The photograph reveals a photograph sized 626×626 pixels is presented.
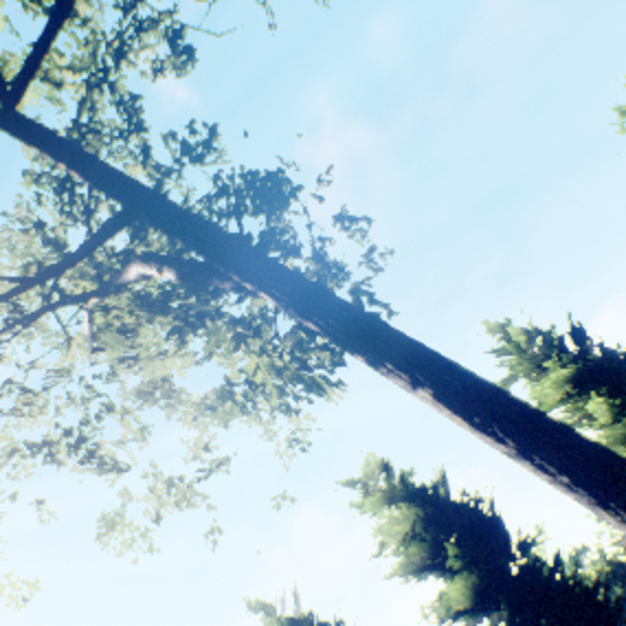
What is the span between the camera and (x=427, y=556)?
1888 cm

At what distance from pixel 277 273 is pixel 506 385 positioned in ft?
52.6

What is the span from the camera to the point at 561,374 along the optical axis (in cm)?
2069

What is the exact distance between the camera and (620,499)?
633 centimetres

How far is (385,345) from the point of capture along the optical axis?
309 inches

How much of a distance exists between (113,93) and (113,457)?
716cm

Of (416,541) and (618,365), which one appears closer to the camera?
(416,541)

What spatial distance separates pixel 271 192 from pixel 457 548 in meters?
11.5

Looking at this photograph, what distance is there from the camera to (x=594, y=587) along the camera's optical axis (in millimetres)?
17448

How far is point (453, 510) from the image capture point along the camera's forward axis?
63.3 feet

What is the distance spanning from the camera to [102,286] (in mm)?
13767

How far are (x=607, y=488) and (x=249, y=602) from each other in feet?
55.4

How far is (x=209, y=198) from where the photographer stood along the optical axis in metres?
11.0

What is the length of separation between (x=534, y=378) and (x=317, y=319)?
17.0m

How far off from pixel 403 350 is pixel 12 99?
6.79 metres

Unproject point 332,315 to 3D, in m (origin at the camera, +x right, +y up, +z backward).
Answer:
(0.21, -0.05, -8.28)

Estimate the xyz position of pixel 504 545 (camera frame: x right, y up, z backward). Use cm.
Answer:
(500, -622, -1858)

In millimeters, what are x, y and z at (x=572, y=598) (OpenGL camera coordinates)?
(5906, -6607, -16143)

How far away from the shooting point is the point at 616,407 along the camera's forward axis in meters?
19.6
